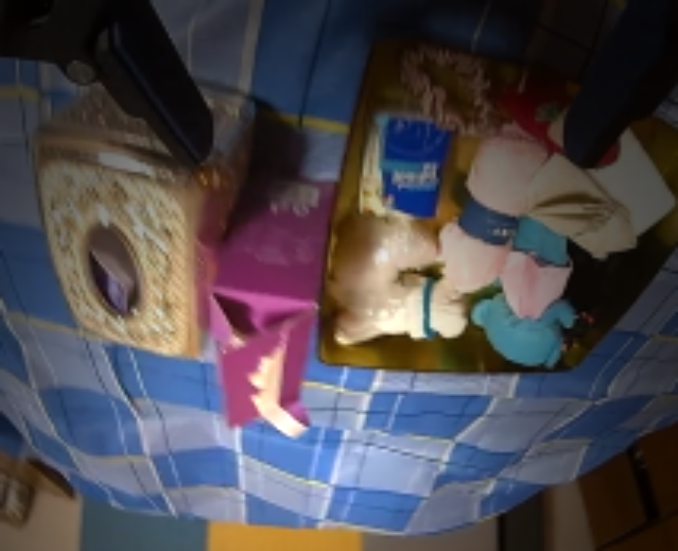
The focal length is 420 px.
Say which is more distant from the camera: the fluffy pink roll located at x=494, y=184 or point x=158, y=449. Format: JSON {"value": "point x=158, y=449"}
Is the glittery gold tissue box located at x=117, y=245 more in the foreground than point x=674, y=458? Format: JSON {"value": true}
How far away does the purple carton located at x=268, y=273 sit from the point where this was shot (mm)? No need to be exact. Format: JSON {"value_mm": 228}
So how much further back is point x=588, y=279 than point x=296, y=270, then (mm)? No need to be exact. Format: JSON {"value_mm": 113}
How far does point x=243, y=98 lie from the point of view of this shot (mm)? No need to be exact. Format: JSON {"value_mm": 246}
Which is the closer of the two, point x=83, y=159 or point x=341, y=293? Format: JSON {"value": "point x=83, y=159"}
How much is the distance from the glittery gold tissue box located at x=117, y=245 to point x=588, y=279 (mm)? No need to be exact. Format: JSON {"value_mm": 380}
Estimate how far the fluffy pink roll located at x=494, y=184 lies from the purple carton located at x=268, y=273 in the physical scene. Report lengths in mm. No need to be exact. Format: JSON {"value_mm": 152}
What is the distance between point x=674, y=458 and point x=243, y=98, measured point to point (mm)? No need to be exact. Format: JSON {"value_mm": 1323}
